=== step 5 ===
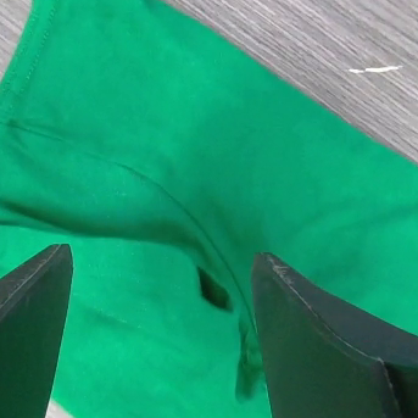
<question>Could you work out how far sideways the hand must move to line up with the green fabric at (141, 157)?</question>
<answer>Left by 1.1 centimetres</answer>
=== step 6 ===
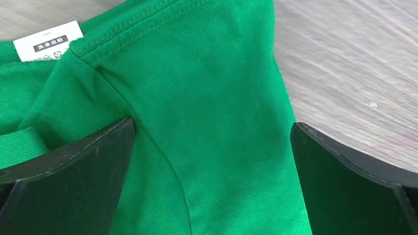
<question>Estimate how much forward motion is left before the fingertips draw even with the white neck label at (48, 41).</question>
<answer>Around 2.5 centimetres</answer>
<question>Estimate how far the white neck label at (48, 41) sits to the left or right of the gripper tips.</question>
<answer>Left by 8.1 centimetres</answer>
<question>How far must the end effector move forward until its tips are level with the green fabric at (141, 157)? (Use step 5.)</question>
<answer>Around 9.6 centimetres</answer>
